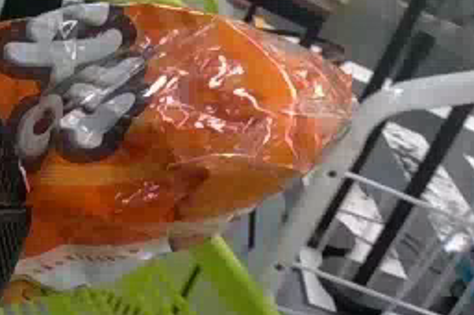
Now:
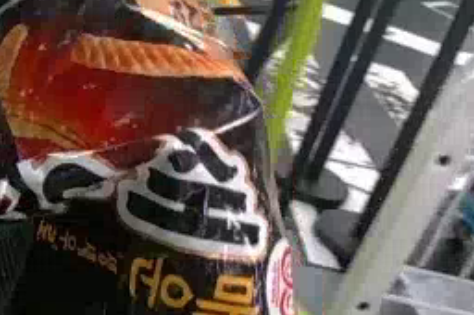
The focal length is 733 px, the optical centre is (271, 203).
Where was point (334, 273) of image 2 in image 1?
[329, 314]
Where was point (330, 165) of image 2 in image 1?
[341, 217]
